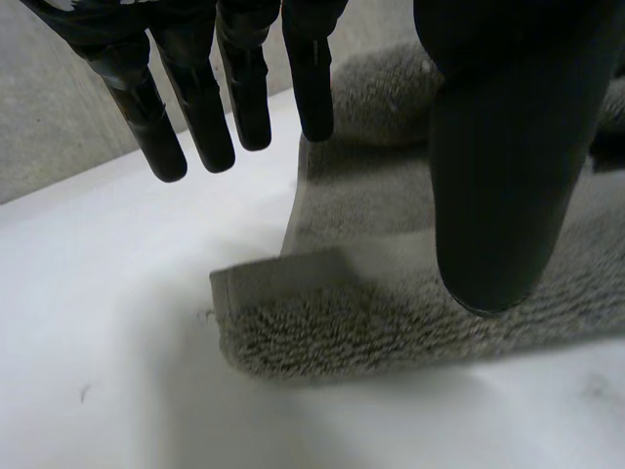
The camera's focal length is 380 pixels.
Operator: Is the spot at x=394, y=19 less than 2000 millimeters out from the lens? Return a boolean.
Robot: True
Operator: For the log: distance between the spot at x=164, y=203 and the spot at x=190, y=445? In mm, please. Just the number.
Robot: 249
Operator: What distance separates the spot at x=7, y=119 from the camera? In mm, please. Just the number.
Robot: 520
